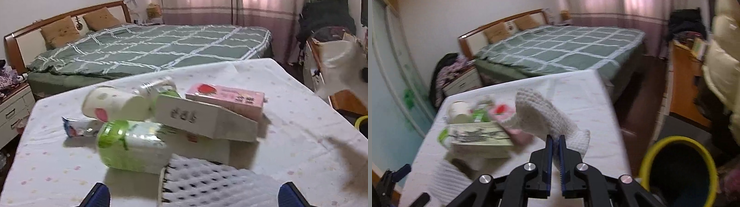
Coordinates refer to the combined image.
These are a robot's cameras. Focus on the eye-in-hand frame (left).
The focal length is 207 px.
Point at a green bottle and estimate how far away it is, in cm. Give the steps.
Pixel: (133, 146)
Opposite edges: (96, 141), (228, 156)
Span in pixels = sqrt((228 - 96)**2 + (156 - 141)**2) = 133 px
Physical span ~ 15.3 cm
Depth = focal length * physical span / span in pixels = 207 * 15.3 / 133 = 23.8 cm
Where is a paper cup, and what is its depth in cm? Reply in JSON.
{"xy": [112, 108], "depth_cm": 27.5}
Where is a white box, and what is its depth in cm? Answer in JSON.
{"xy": [206, 120], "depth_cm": 19.7}
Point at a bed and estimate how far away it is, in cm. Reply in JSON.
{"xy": [153, 49], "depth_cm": 149.9}
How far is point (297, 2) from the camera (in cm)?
221.9
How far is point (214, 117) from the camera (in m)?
0.20
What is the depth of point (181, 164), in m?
0.18
